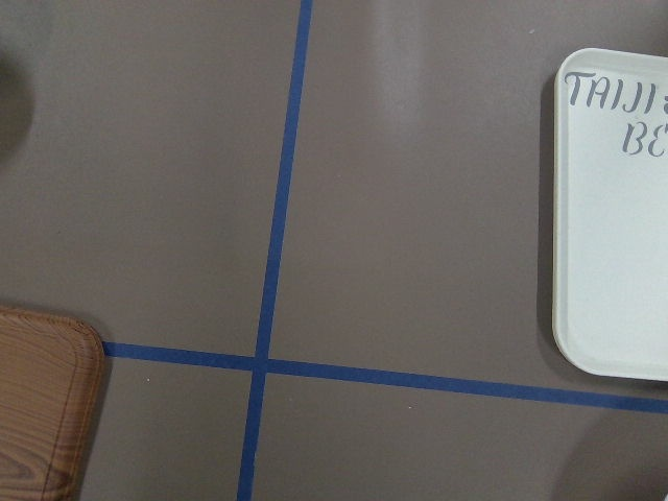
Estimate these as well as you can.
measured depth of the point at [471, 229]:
383 mm
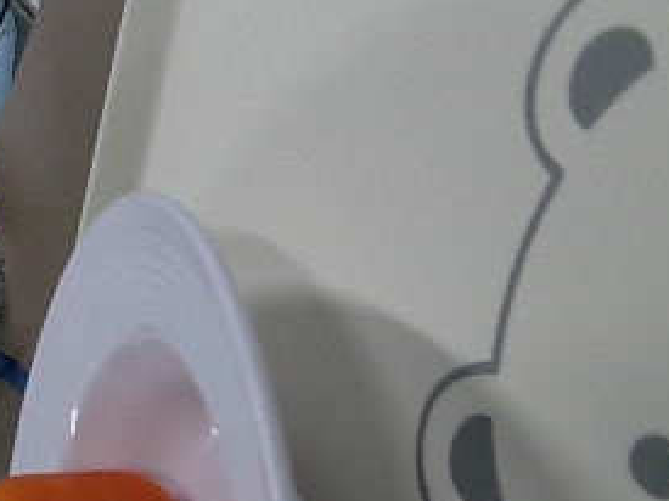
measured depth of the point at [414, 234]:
226 mm
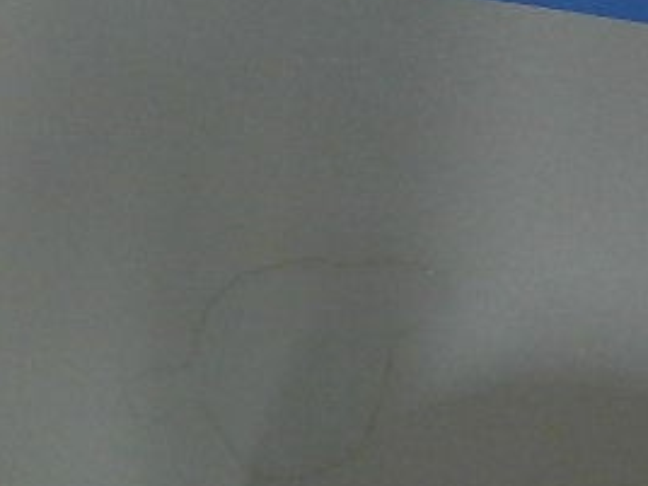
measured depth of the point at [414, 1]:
333 mm
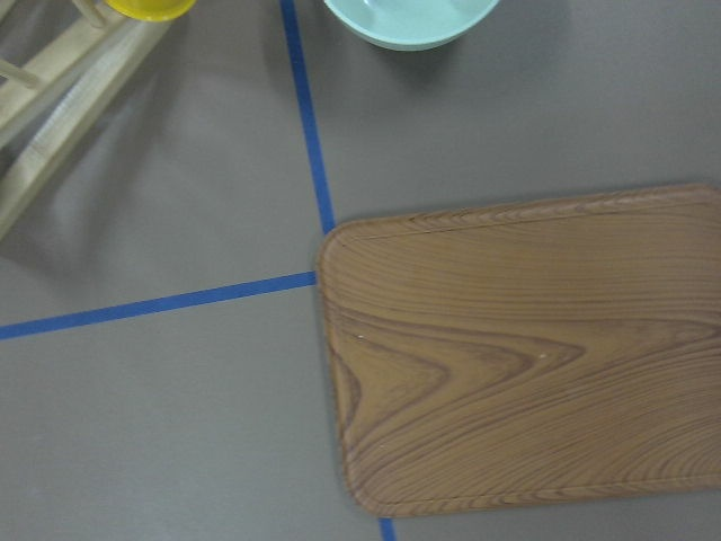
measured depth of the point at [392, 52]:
380 mm
